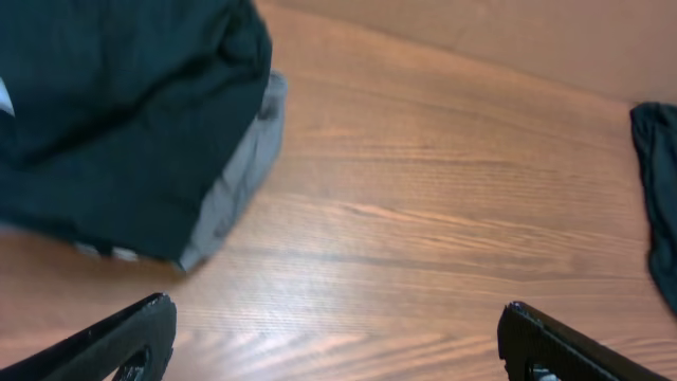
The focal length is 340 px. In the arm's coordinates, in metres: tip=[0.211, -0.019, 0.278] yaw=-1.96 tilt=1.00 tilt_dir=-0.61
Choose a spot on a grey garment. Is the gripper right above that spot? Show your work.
Grey garment: at (238, 183)
Going straight down, the gripper lands at: (244, 360)
Offset right in the image ≈ -0.033 m
Offset up in the image ≈ 0.145 m
Image right, in the arm's axes = (cos(yaw), sin(yaw)) = (cos(-1.96), sin(-1.96)) = (-0.379, -0.925)
Image up, in the arm's axes = (-sin(yaw), cos(yaw)) = (0.925, -0.379)
Move = offset right × image right + offset up × image up = -0.033 × (-0.379, -0.925) + 0.145 × (0.925, -0.379) = (0.147, -0.024) m
Goal = tip + move = (0.211, -0.019) + (0.147, -0.024) = (0.358, -0.043) m
Length of the move = √(0.147² + (-0.024)²) = 0.149 m
Lined up (within 0.02 m)? 0.149 ≥ 0.02, so no
